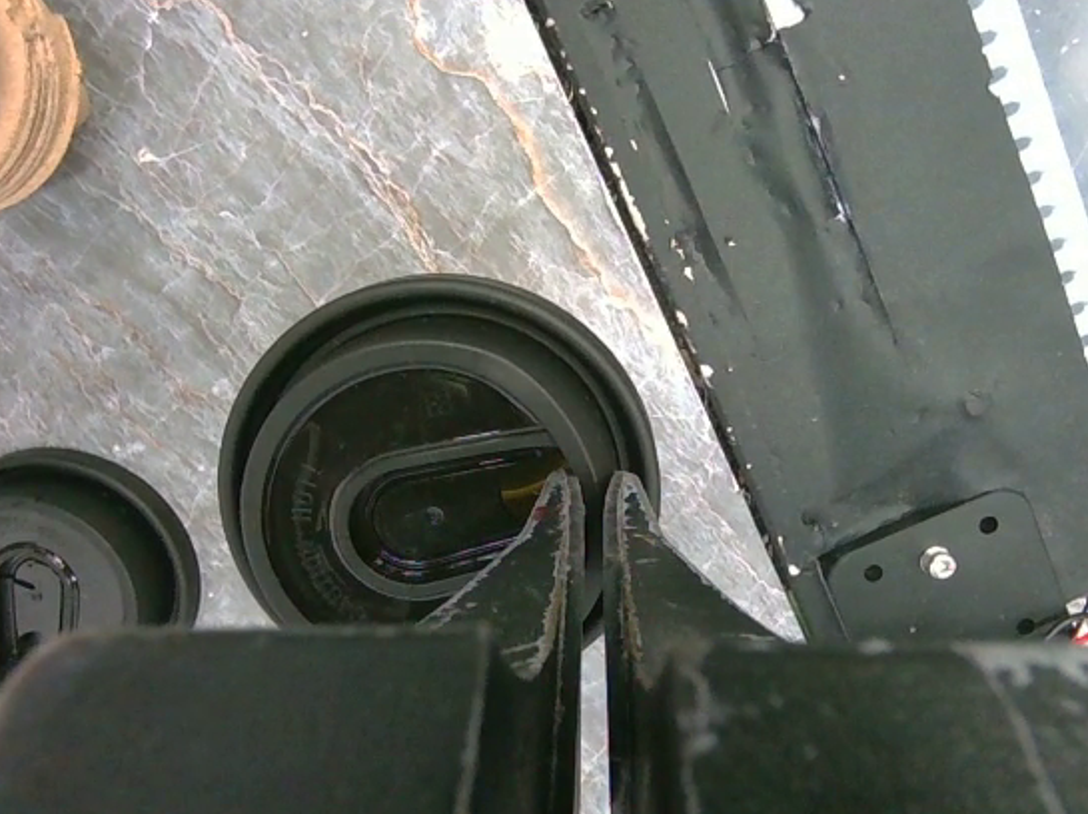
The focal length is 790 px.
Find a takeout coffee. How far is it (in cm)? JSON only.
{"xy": [408, 433], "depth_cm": 15.7}
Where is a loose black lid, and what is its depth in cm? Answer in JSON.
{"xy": [40, 559], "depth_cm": 24.4}
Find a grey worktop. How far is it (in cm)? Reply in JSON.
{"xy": [260, 152], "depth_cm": 23.7}
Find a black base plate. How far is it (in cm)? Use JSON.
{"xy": [859, 270], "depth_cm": 24.3}
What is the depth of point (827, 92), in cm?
23.1
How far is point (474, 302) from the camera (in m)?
0.16
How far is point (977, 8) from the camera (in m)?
0.23
